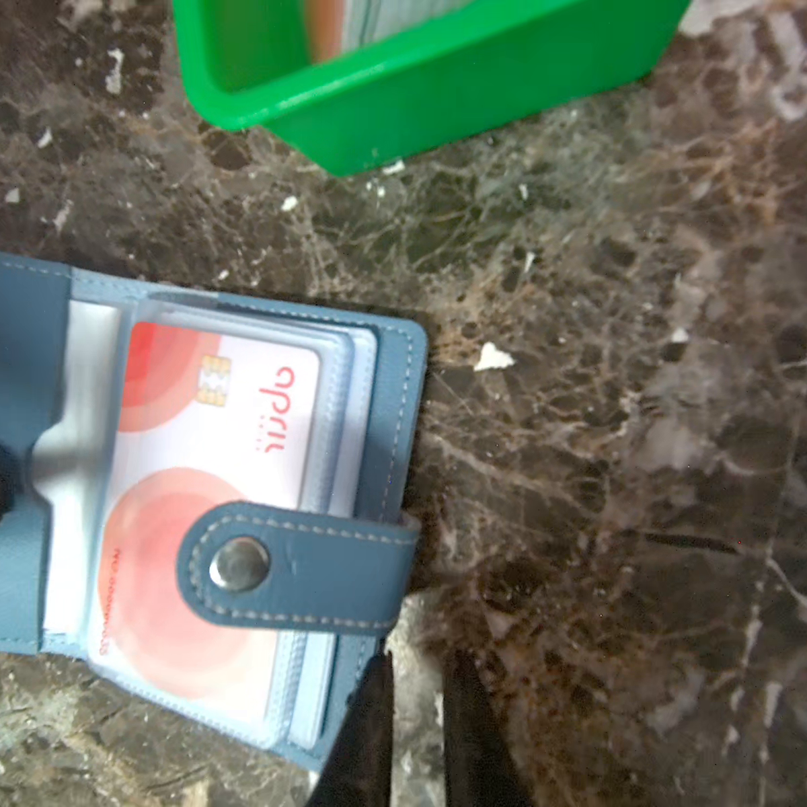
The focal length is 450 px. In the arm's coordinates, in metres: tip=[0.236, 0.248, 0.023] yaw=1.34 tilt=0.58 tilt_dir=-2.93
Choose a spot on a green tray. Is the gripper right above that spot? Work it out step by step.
Green tray: at (402, 118)
Where the gripper would land: (431, 646)
Error right in the picture ≈ -0.001 m
Error up in the picture ≈ 0.107 m
Picture right, in the arm's axes = (cos(yaw), sin(yaw)) = (cos(1.34), sin(1.34)) = (0.229, 0.973)
Picture up, in the arm's axes = (-sin(yaw), cos(yaw)) = (-0.973, 0.229)
Move = error right * picture right + error up * picture up = -0.001 * (0.229, 0.973) + 0.107 * (-0.973, 0.229) = (-0.104, 0.024) m
Goal = tip + move = (0.236, 0.248) + (-0.104, 0.024) = (0.132, 0.272) m
Length of the move = sqrt((-0.104)^2 + 0.024^2) = 0.107 m
Lined up (within 0.02 m)? 0.107 >= 0.02, so no
